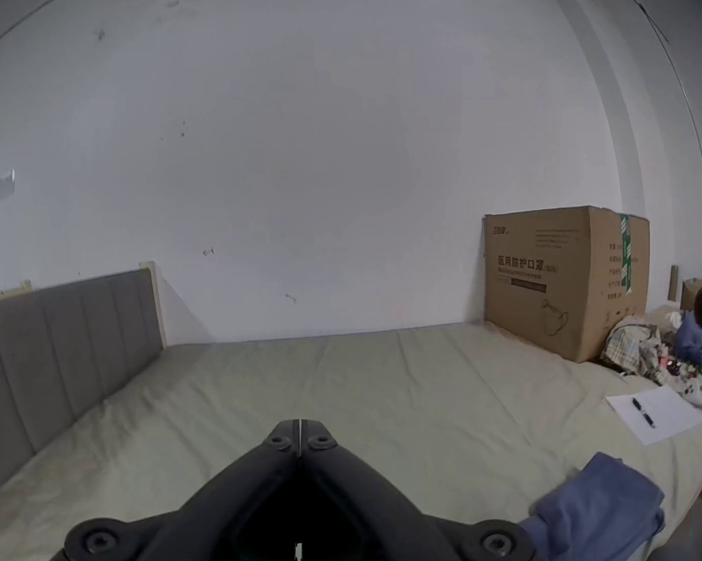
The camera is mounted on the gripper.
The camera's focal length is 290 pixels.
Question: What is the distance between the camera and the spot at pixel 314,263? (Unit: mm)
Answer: It's about 1183mm away.

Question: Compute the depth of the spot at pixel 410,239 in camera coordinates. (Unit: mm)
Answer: Depth: 1243mm.

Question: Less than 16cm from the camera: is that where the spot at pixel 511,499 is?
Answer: Nope

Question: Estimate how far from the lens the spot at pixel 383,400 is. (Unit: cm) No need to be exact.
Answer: 66cm from the camera.

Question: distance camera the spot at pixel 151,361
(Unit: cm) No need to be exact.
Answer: About 91cm from the camera.

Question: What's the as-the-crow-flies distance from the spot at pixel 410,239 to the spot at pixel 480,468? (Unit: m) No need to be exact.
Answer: I'd say 0.97m.

